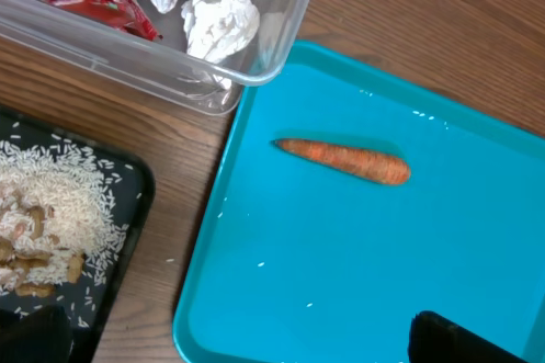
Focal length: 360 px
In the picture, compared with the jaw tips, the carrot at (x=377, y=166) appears higher.
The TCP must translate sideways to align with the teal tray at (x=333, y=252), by 8.9 cm right.
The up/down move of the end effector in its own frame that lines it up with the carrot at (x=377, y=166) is 3.9 cm down.
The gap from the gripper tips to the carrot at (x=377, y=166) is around 25.4 cm.
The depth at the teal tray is 33.8 cm.
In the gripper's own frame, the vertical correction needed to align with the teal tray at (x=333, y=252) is 12.3 cm down.
